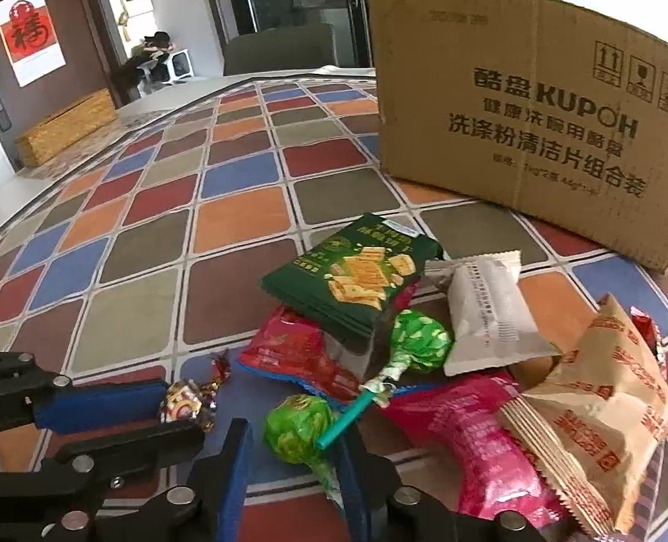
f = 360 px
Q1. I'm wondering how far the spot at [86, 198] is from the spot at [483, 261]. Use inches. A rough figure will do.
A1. Roughly 16 in.

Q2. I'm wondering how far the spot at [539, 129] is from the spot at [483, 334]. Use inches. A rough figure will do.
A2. Roughly 5 in.

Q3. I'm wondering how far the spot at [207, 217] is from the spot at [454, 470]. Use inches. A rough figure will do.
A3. Roughly 9 in.

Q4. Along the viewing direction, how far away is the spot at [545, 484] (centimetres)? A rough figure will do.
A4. Close to 8 cm.

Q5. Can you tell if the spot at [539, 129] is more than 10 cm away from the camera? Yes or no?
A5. Yes.

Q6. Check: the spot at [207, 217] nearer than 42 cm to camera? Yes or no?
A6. Yes.

